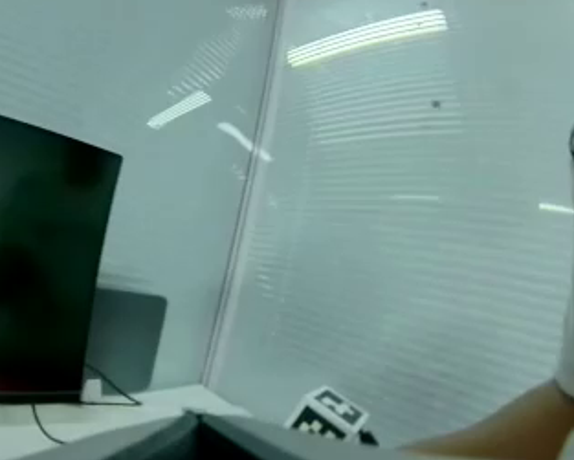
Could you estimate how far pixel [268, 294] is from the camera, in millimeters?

744 mm

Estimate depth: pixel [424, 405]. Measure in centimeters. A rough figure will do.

50 cm

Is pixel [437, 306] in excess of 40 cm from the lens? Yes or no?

yes

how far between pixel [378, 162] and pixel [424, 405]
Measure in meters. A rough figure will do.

0.53 m

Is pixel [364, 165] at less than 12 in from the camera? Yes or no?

no

